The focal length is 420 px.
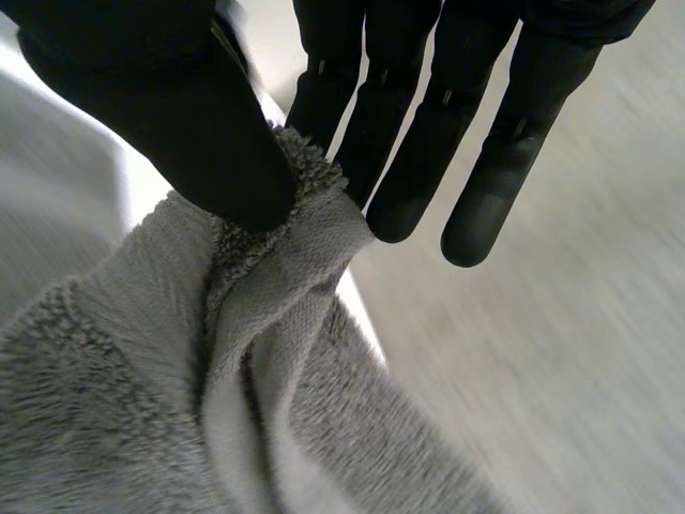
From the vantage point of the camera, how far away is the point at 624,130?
59.4cm

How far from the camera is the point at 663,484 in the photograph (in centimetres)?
47.8

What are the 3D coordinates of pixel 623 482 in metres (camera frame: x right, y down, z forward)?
(0.337, 0.271, 0.494)

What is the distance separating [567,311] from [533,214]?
149 mm

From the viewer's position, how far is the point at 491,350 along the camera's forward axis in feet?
1.98

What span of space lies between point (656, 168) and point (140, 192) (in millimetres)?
635

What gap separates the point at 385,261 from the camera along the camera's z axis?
723 mm

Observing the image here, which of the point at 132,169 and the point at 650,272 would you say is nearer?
the point at 132,169

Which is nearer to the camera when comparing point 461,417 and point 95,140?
point 95,140

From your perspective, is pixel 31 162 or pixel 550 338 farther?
pixel 550 338

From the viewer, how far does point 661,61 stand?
59.4 cm

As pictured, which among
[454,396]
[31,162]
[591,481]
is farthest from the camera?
[454,396]

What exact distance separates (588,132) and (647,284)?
0.773ft

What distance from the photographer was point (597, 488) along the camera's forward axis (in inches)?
19.86

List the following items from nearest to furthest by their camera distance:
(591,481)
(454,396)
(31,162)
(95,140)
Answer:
(31,162) → (95,140) → (591,481) → (454,396)

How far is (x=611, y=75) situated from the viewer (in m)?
0.62

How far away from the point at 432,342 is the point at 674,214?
36.1 cm

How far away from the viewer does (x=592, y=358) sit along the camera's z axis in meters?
0.54

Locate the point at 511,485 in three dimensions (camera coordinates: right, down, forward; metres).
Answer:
(0.226, 0.304, 0.548)

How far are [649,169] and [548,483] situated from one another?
0.44 metres

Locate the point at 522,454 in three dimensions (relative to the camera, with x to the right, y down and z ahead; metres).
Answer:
(0.243, 0.265, 0.551)

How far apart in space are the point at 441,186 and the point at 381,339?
0.27 meters

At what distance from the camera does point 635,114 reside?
0.59 meters
